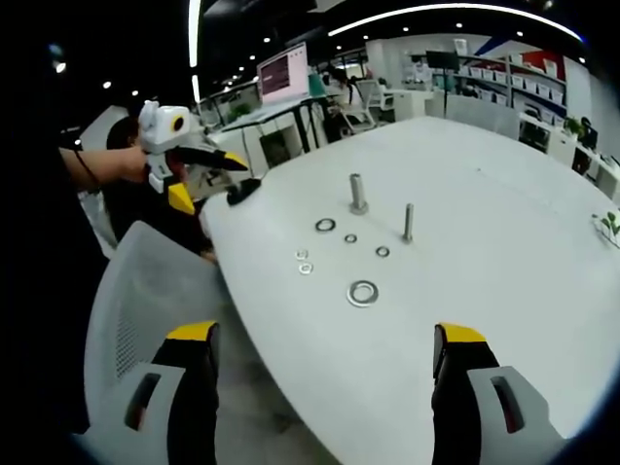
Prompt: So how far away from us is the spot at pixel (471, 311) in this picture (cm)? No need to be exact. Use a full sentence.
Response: The estimated depth of the spot at pixel (471, 311) from the camera is 16 cm.

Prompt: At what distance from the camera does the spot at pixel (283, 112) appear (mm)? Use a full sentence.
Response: From the viewpoint of this photo, the spot at pixel (283, 112) is 623 mm away.

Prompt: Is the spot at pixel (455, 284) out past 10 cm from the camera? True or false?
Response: true

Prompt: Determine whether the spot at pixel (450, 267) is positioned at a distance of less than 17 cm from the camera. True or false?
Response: false

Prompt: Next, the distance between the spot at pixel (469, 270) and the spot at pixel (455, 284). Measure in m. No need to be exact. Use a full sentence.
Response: The Euclidean distance from the spot at pixel (469, 270) to the spot at pixel (455, 284) measures 0.03 m.

